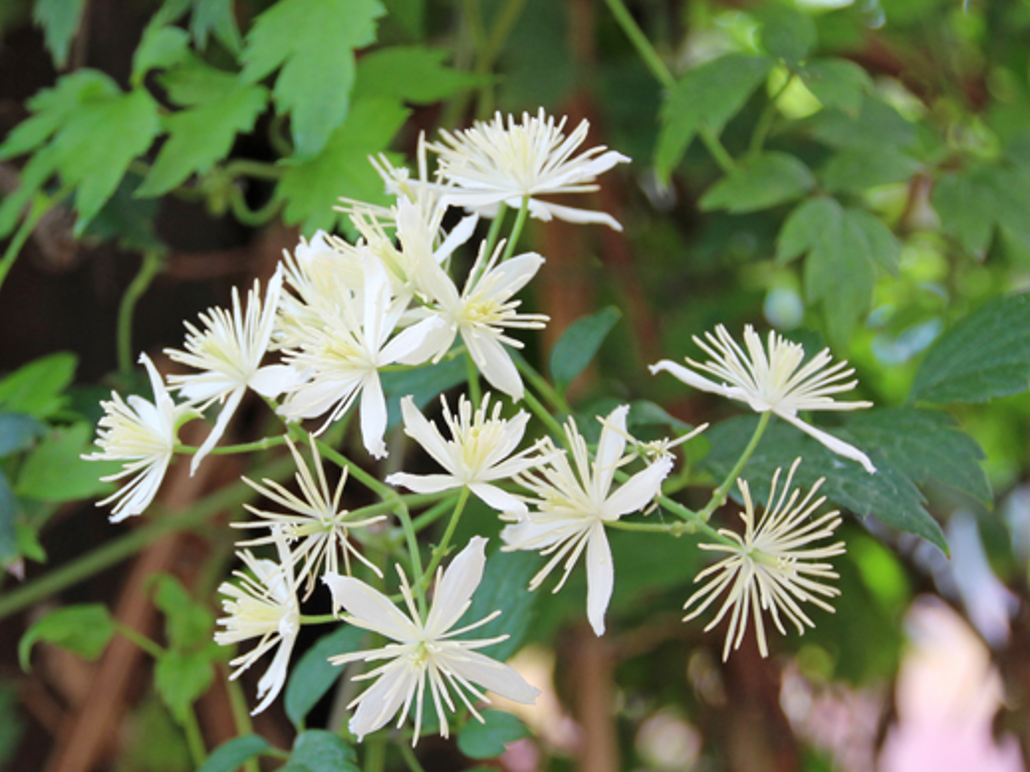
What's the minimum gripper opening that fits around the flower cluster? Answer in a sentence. That'd be about 0.080 m.
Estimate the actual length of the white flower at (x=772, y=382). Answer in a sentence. It's about 0.024 m long.
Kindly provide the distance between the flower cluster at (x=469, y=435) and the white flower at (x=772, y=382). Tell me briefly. Approximately 0.036 m.
